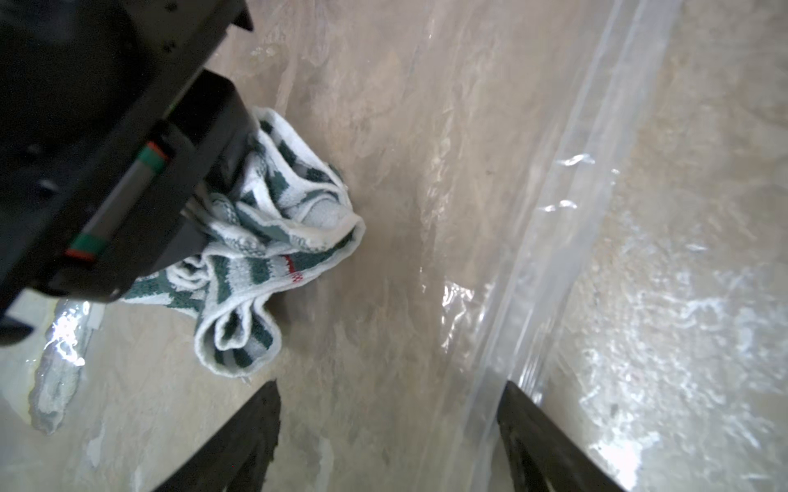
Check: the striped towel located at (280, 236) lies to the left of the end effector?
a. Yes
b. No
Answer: a
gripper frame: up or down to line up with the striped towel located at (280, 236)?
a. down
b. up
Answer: b
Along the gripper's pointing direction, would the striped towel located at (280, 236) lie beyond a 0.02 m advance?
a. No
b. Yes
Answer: b
